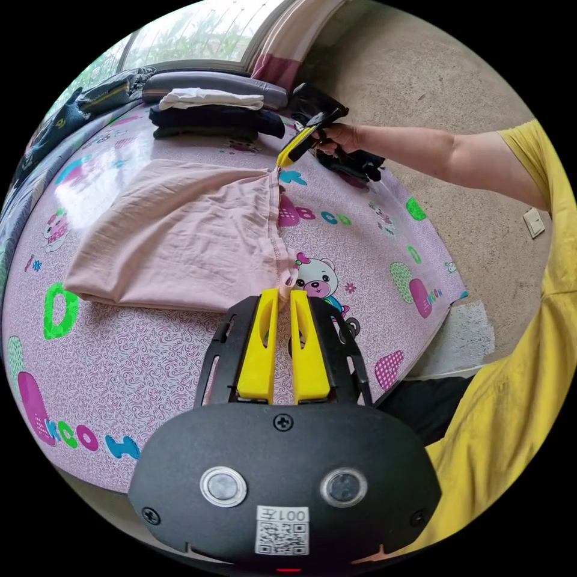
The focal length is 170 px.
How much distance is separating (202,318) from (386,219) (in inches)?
24.70

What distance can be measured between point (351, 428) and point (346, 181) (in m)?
0.672

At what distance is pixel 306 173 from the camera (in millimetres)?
417

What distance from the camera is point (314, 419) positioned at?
0.153 feet

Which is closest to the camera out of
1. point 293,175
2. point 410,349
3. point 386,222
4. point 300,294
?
point 300,294

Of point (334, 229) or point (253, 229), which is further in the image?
point (334, 229)

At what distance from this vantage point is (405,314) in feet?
1.085

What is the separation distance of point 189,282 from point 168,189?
6.18 inches

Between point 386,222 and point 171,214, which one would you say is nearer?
point 171,214

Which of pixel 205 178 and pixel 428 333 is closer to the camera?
pixel 205 178

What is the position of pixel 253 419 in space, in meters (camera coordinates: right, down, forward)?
(-0.012, 0.042, 0.046)

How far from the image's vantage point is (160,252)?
0.175 meters

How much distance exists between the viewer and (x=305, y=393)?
0.062 meters

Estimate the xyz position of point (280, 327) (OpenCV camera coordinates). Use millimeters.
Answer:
(-12, 42, 206)

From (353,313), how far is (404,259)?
1.101 ft

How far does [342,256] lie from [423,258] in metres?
0.484

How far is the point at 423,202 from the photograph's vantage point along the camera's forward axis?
0.558 meters

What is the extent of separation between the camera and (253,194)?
0.845ft

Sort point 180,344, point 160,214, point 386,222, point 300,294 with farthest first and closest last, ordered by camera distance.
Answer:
point 386,222 > point 160,214 > point 180,344 > point 300,294

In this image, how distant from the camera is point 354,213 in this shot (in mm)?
415

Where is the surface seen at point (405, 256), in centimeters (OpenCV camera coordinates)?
(36.3, -11.6, 45.3)

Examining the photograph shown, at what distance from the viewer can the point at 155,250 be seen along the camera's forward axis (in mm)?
173

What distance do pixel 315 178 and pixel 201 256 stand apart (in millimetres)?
405
